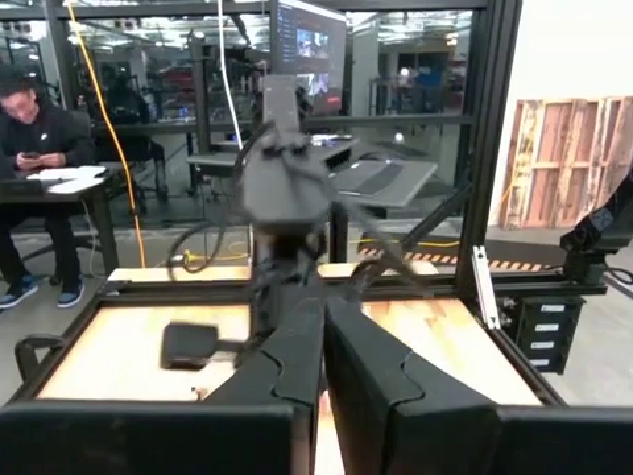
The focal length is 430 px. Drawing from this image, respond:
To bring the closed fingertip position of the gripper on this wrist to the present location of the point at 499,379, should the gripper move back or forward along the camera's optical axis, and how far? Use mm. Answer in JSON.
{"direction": "forward", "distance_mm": 554}

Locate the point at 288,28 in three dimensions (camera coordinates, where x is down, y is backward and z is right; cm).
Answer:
(-64.7, -132.0, -9.1)

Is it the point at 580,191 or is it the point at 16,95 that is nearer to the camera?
the point at 16,95

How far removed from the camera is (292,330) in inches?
3.32

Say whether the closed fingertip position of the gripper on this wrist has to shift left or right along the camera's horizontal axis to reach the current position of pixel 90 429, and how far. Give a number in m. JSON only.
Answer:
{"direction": "left", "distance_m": 0.019}

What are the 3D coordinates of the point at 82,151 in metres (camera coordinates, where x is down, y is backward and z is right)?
(-0.497, -2.337, -1.345)

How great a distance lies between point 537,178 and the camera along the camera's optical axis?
3647 millimetres

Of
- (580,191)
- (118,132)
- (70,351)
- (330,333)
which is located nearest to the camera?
(330,333)

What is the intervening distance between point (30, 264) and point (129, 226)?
2.605ft

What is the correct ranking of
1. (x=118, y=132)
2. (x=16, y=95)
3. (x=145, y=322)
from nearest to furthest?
(x=145, y=322) → (x=16, y=95) → (x=118, y=132)

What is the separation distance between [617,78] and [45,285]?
4407 mm

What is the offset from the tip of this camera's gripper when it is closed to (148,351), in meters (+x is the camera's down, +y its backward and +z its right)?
(0.172, -0.584, -0.284)

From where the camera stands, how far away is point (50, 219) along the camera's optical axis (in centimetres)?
218.5

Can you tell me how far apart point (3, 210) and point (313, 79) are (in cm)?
188.5

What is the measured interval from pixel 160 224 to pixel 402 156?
7.836 feet

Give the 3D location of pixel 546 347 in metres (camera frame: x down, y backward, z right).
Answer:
(0.229, -0.924, 0.475)

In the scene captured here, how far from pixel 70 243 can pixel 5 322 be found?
55.2 cm

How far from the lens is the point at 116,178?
2.207 m

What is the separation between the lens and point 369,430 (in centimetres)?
6.8

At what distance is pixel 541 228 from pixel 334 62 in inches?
110.77

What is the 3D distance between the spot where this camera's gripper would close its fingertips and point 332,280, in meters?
0.798

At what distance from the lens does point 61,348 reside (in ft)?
2.175

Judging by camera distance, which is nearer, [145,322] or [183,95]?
[145,322]

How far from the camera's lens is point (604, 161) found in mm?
3611

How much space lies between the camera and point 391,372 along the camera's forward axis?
0.222 feet

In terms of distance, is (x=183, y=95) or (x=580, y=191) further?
(x=580, y=191)

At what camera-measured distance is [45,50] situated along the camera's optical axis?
10.396ft
